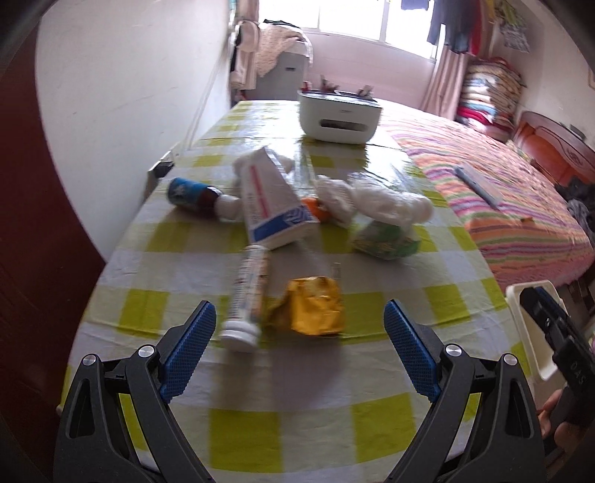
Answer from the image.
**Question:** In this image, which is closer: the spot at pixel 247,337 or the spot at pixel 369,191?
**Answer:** The spot at pixel 247,337

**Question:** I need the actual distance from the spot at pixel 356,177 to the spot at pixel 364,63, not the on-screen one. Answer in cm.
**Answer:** 260.0 cm

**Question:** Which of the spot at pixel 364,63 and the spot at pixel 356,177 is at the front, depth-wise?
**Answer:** The spot at pixel 356,177

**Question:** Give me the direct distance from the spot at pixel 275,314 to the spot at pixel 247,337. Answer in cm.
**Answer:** 3.4 cm

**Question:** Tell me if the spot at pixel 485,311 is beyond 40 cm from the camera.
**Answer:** Nope

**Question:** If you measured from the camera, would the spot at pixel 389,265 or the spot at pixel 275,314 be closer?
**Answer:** The spot at pixel 275,314

